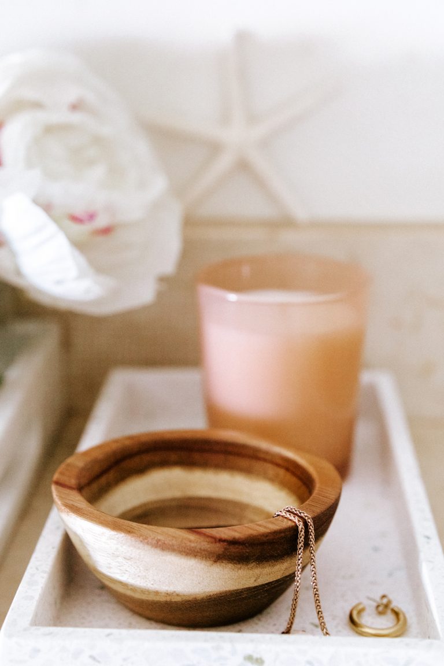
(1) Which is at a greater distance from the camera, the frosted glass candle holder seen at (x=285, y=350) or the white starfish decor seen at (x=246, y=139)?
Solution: the white starfish decor
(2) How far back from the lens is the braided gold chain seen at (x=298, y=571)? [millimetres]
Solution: 385 millimetres
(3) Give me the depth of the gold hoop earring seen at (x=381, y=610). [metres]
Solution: 0.410 metres
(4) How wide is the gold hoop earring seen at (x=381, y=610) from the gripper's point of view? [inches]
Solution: 0.8 inches
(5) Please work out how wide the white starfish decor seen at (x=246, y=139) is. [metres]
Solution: 0.093 metres
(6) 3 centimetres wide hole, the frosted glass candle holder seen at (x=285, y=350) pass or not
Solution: no
